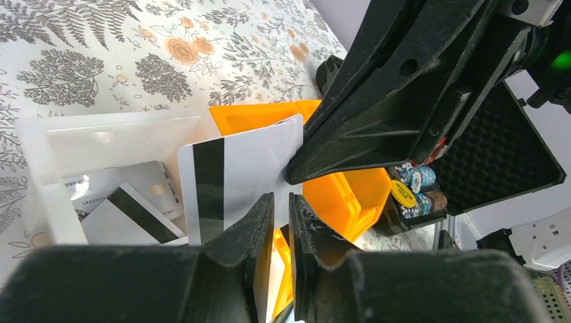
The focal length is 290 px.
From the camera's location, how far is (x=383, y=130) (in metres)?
0.16

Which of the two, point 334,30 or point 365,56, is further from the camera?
point 334,30

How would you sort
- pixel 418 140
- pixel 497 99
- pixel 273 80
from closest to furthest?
pixel 418 140, pixel 273 80, pixel 497 99

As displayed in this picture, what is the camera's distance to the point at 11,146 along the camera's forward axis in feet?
0.67

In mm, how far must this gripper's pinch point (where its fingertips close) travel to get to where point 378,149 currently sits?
67

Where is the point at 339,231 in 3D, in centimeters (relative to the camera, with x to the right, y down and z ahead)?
(5.7, 7.2, 31.5)

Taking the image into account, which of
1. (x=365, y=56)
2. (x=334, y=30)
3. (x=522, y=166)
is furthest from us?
(x=334, y=30)

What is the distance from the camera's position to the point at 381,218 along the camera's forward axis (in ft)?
1.46

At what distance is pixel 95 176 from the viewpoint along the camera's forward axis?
0.22 metres

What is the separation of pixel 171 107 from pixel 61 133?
158mm

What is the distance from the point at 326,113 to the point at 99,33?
0.902ft

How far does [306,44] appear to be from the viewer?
601 mm

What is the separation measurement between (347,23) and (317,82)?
0.30 meters

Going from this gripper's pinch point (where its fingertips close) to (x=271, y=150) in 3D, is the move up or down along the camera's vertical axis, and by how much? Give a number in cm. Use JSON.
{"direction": "up", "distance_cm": 2.5}

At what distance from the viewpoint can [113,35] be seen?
0.983 ft

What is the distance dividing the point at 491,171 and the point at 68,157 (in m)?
0.67

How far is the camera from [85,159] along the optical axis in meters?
0.20

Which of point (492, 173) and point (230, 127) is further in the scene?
point (492, 173)

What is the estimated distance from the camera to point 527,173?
0.54 meters

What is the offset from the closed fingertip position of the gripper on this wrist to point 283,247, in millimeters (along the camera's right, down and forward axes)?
(-1, 45, 72)

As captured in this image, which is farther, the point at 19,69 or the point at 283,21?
the point at 283,21

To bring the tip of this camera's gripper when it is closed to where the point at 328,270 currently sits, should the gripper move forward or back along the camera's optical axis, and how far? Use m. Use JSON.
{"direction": "back", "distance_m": 0.107}

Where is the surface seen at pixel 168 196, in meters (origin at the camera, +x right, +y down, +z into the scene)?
(-0.103, 0.027, 0.249)

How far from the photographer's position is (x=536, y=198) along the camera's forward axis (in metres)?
0.71

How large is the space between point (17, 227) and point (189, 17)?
0.32 meters

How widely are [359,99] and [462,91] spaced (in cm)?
5.3

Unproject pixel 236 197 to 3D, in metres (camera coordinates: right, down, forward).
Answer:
(-0.024, 0.016, 0.141)
